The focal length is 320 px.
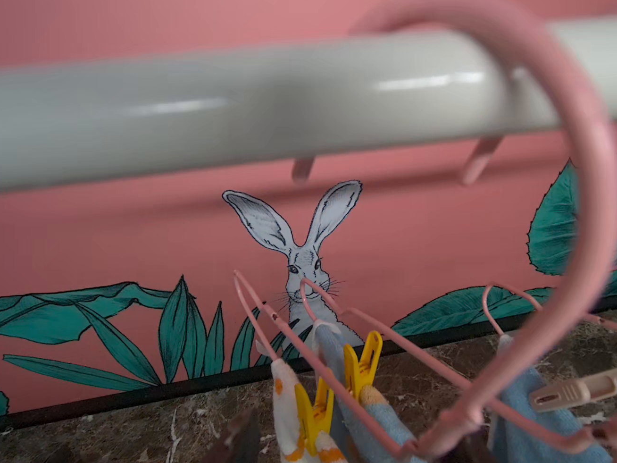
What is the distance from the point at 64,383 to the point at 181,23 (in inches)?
20.34

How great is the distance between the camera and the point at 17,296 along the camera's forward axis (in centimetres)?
42.7

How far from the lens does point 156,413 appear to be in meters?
0.486

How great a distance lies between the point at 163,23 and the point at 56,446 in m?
0.532

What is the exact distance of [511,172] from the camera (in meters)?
0.400

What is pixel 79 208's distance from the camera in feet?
1.234

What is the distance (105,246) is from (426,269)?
1.408 ft

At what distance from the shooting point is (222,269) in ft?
1.431

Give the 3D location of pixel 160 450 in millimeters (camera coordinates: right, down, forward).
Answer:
(-197, 278, 443)

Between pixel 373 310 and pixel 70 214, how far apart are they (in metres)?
0.412

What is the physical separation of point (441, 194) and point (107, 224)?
407 mm

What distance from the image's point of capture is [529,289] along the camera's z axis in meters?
0.519

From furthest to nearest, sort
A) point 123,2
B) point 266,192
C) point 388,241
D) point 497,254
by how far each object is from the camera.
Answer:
1. point 497,254
2. point 388,241
3. point 266,192
4. point 123,2

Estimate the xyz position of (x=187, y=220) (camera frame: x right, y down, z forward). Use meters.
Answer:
(-0.141, -0.012, 0.395)

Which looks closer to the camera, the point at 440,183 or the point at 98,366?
the point at 440,183

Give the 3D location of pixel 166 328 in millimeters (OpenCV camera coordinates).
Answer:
(-203, 133, 480)

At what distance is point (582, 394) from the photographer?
0.173m

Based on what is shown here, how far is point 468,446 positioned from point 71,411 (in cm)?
65.4

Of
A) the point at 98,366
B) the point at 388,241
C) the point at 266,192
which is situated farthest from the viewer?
the point at 98,366

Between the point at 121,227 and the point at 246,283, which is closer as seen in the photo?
the point at 121,227

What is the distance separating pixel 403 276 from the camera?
477mm

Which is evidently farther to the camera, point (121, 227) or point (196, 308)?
point (196, 308)

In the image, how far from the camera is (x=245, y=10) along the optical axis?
293mm
